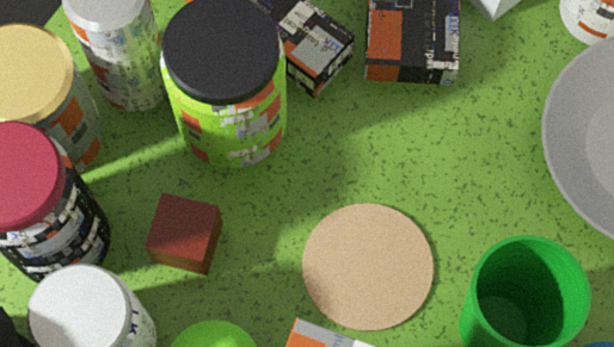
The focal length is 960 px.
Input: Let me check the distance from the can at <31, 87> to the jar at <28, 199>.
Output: The direct distance between the can at <31, 87> and the jar at <28, 199> works out to 9.5 cm.
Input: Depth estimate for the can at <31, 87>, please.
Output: The can at <31, 87> sits 60.7 cm from the camera.
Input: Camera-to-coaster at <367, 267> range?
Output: The camera is separated from the coaster at <367, 267> by 67.8 cm.
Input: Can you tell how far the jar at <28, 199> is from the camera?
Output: The camera depth at the jar at <28, 199> is 54.4 cm.
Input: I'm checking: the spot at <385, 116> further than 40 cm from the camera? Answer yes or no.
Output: Yes
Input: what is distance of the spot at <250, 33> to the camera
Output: The range from the camera to the spot at <250, 33> is 60.7 cm.
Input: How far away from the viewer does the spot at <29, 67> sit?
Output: The camera is separated from the spot at <29, 67> by 61.2 cm.
